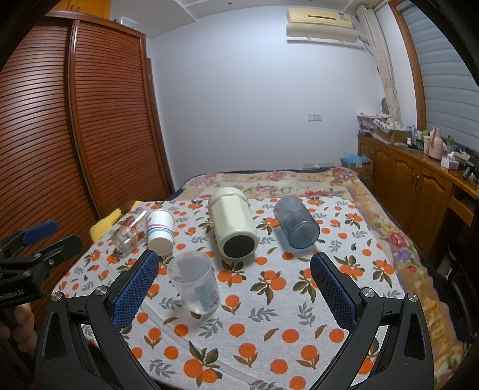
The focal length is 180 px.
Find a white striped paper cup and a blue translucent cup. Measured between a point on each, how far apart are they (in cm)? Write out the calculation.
White striped paper cup: pixel (160, 229), depth ≈ 33.4 cm
Blue translucent cup: pixel (296, 222), depth ≈ 30.5 cm
Gap in the image plane ≈ 25.2 cm
Depth gap = 33.4 - 30.5 = 2.9 cm
Straight-line distance = √(gap in the image plane² + depth gap²) = √(25.2² + 2.9²) = 25.4 cm
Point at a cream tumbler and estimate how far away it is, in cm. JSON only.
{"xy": [232, 222], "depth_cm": 30.1}
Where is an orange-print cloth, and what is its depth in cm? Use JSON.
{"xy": [269, 330], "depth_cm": 18.7}
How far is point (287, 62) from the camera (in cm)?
162.5
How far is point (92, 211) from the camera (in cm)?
75.4
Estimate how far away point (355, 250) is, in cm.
27.8
